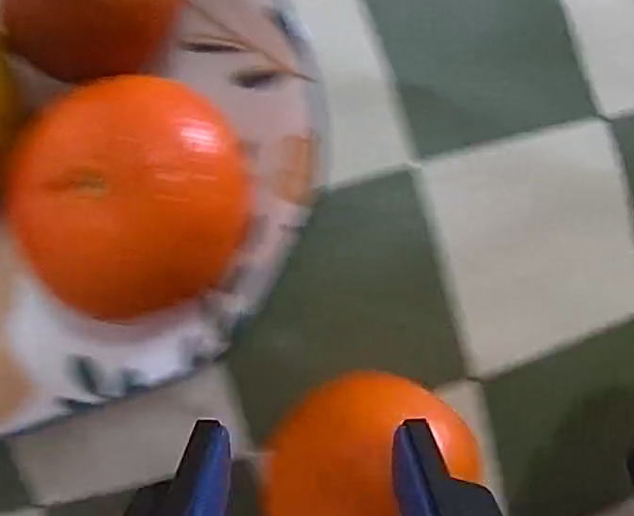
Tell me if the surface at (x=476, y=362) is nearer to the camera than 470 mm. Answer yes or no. yes
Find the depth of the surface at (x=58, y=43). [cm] 13.7 cm
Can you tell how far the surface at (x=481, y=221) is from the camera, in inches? 7.6 in
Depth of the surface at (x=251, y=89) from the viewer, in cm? 17.5 cm
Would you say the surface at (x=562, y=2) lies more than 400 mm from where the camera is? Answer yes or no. no
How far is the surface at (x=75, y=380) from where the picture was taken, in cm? 16.9 cm
